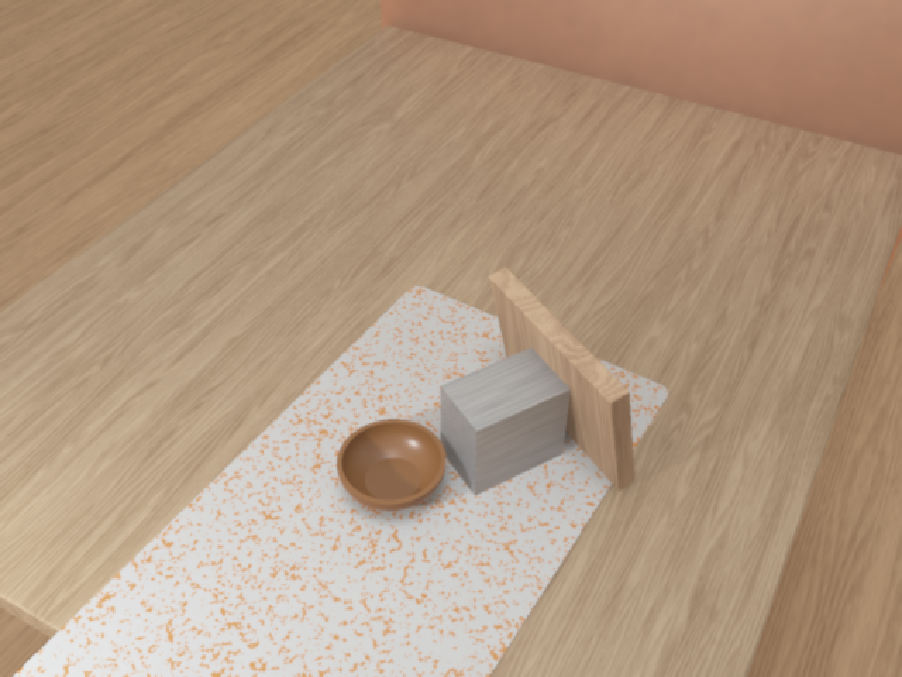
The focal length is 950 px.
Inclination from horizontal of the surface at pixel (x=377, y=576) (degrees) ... 0°
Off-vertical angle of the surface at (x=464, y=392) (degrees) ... 90°
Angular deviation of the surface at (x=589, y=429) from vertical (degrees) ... 12°
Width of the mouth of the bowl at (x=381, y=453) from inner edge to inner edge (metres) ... 0.09m
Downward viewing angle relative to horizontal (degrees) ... 43°
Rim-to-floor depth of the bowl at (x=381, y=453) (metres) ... 0.03m
